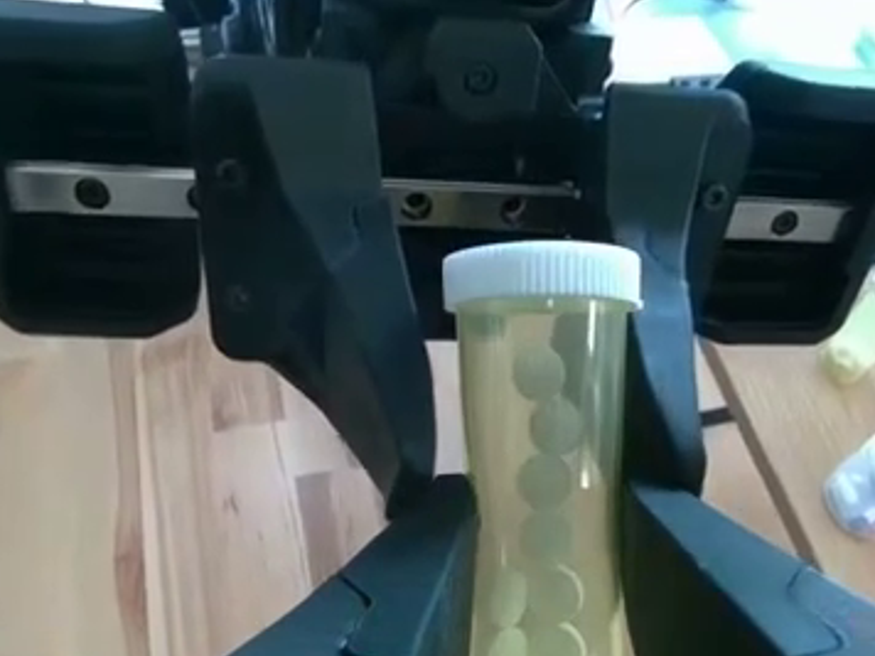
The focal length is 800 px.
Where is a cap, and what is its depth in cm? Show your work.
Position in the image: (541, 273)
Edge pixels: (443, 280), (639, 272)
Span in the image = √((639 - 443)² + (280 - 272)²) = 196 px
Real span ≈ 2.6 cm
Distance = focal length × real span / span in the image = 800 × 2.6 / 196 = 10.6 cm
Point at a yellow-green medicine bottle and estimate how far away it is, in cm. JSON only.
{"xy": [541, 502], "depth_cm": 10.1}
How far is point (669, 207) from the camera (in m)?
0.14
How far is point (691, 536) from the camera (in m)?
0.08
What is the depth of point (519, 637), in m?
0.10
